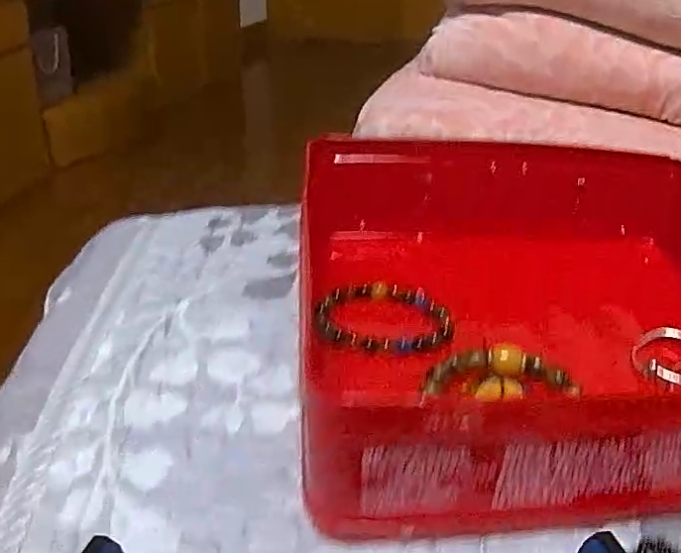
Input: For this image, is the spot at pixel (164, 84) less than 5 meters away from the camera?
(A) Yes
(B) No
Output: A
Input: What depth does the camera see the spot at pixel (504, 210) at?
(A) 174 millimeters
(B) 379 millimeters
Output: B
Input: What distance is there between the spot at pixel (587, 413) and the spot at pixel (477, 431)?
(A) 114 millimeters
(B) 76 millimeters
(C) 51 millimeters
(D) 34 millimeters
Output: D
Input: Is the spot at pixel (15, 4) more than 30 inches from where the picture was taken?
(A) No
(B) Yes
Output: B
